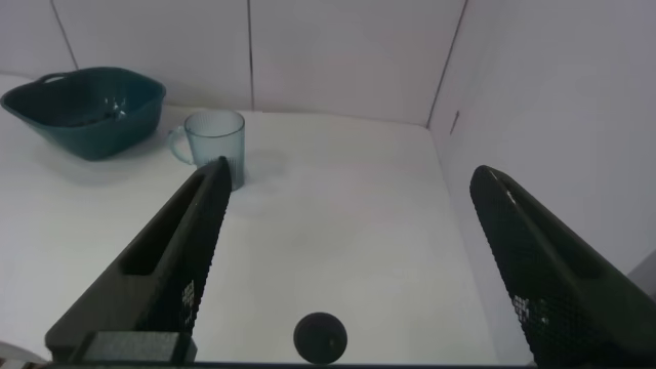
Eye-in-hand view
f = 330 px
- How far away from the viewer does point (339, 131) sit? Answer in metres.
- 0.701 metres
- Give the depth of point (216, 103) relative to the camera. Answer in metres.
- 0.755 metres
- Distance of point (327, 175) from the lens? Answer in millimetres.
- 581 millimetres
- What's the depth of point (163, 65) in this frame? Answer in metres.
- 0.711 metres
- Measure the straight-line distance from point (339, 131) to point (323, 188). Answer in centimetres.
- 19.0 centimetres
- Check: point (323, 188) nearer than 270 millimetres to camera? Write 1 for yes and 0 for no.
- 0
